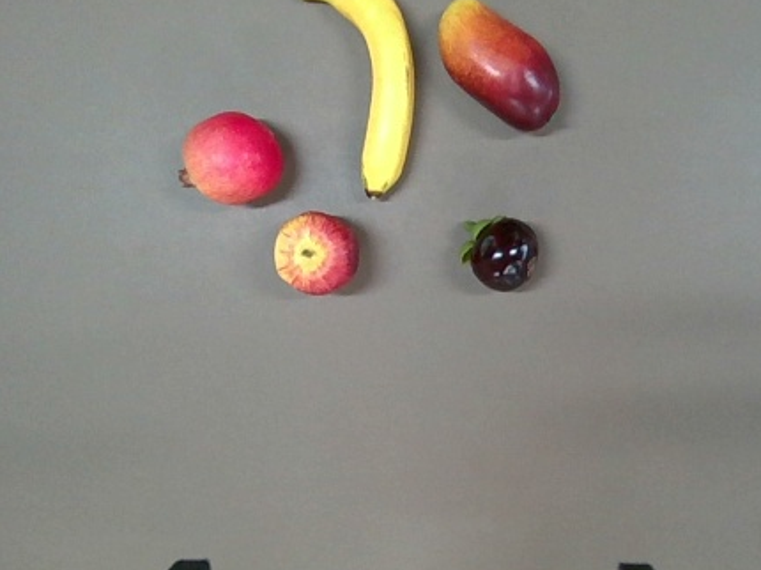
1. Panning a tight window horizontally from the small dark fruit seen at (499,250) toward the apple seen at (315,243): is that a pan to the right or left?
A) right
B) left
B
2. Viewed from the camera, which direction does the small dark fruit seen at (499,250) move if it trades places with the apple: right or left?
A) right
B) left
B
